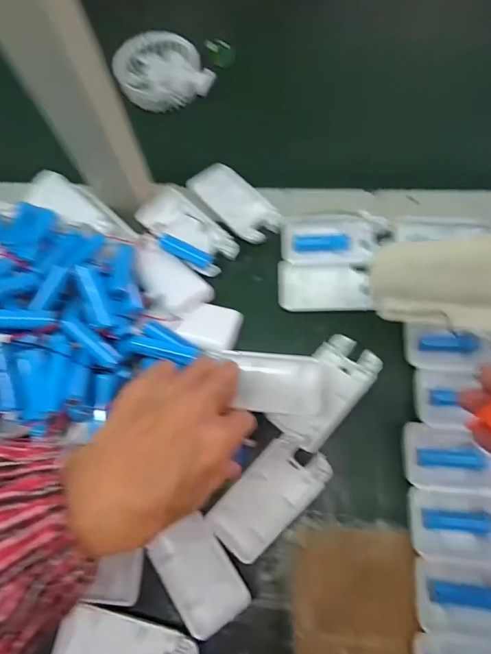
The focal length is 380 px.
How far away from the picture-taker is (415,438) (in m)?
0.29

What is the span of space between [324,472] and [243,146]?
16.41 inches

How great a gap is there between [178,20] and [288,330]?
375 millimetres

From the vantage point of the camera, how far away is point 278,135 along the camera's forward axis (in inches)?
19.81

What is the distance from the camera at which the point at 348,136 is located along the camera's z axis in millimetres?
503

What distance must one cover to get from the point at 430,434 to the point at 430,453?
1.4 centimetres

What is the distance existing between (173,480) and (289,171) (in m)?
0.44

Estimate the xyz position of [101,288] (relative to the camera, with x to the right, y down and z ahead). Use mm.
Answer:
(-108, -29, 287)

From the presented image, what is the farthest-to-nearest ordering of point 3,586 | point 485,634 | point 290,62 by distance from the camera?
point 290,62, point 485,634, point 3,586

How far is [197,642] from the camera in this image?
0.26 metres

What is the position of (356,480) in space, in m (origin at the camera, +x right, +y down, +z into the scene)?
(0.087, 0.120, 0.299)

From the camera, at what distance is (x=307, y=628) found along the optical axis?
270 mm

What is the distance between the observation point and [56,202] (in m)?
0.35

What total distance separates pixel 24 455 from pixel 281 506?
178 mm

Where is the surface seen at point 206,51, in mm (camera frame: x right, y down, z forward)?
(-45, -321, 447)

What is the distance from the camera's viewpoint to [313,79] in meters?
0.48

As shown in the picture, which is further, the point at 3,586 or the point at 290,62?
the point at 290,62

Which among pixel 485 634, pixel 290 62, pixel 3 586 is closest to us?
pixel 3 586

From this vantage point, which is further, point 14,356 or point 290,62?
point 290,62

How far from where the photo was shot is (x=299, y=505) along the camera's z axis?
27.6 centimetres

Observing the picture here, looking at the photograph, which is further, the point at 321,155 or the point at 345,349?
the point at 321,155

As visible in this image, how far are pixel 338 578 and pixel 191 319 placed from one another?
225 mm

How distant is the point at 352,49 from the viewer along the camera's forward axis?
458mm
